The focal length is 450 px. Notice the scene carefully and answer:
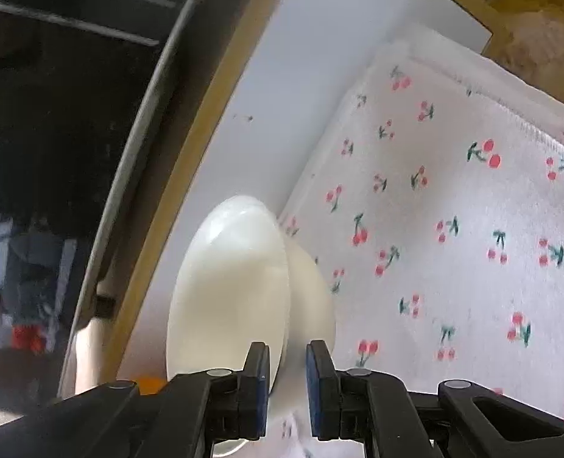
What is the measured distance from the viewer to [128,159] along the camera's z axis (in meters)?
0.24

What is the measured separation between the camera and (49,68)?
20.4 cm

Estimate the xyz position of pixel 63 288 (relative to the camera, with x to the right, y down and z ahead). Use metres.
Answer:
(-0.144, 0.038, 0.274)

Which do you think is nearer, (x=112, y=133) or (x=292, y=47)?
(x=112, y=133)

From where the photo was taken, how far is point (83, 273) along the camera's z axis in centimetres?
27.4

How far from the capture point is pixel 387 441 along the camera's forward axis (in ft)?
0.22

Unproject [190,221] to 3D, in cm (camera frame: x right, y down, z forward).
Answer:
(-6.6, -0.5, 32.3)

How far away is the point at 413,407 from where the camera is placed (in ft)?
0.26

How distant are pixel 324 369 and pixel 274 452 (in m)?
0.18

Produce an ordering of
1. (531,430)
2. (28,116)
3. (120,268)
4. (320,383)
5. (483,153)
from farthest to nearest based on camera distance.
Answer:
1. (120,268)
2. (28,116)
3. (483,153)
4. (320,383)
5. (531,430)

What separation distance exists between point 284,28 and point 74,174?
0.503 ft

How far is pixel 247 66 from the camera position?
0.896ft

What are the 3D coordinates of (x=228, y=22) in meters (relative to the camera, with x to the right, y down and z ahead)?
(-0.034, -0.131, 0.268)

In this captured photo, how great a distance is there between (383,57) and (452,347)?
0.16m

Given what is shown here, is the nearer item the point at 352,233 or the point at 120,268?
the point at 352,233

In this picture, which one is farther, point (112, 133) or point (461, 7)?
point (461, 7)

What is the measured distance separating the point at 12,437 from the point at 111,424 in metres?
0.02

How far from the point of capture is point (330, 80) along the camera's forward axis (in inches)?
11.44

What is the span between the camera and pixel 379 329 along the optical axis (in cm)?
20.9

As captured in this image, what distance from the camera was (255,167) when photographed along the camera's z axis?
0.31 meters

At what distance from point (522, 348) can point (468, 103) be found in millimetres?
106

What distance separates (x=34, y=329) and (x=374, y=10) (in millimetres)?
319

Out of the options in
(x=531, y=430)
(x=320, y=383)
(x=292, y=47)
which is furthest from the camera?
(x=292, y=47)
